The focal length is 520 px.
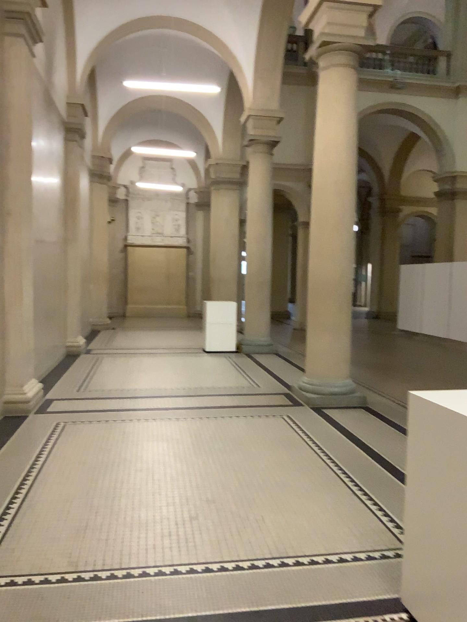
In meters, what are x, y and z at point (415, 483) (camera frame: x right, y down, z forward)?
(0.78, 0.75, 2.23)

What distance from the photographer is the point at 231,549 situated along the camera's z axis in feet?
9.28

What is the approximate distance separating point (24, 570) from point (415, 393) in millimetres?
2091

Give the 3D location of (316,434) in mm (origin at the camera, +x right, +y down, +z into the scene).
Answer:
(762, 1173, 4852)

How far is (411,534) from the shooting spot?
2.25 meters

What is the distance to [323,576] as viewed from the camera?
2.60 meters

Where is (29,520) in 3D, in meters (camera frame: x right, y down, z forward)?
(-1.23, 1.27, 3.13)

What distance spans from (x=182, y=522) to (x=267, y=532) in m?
0.51

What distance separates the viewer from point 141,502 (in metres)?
3.38

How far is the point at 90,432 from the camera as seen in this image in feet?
15.7

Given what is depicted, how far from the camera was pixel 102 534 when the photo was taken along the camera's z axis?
2.96 m

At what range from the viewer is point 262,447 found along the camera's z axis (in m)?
4.52

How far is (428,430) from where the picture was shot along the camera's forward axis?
212cm

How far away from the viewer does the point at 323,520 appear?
3.19 m
